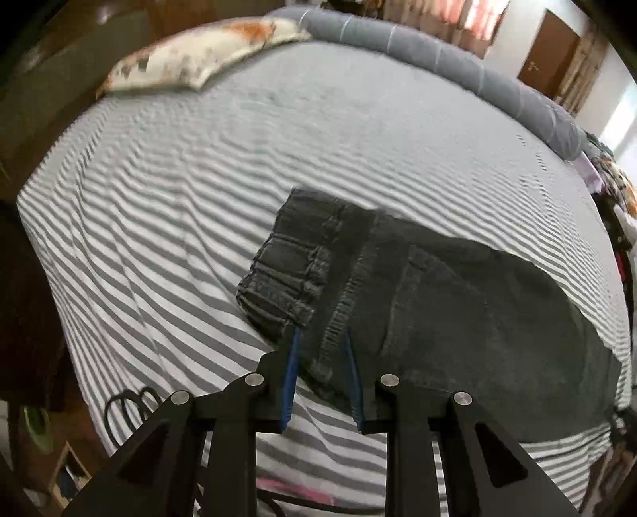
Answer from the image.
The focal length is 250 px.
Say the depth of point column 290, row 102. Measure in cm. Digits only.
33.4
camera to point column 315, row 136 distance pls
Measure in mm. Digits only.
293
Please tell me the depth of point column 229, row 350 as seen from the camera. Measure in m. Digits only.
0.169
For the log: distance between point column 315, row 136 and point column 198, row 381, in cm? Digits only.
30.7
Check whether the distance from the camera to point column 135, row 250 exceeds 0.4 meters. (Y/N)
N
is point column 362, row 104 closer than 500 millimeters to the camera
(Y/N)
Y
